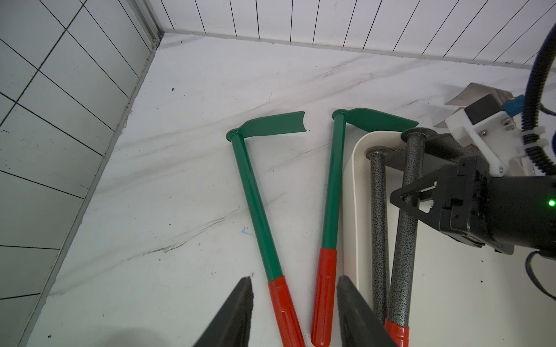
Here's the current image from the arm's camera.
Check whether the distance from the camera to the point at (120, 14) exceeds 63 centimeters.
Answer:
Nope
What is the depth value of the point at (131, 94)? Give it in centimeters.
Answer:
40.6 centimeters
In this image, is the point at (201, 195) over 70 centimeters away from the camera?
Answer:
Nope
distance from camera to the point at (304, 293)? Give it in centimeters.
Answer:
26.9 centimeters
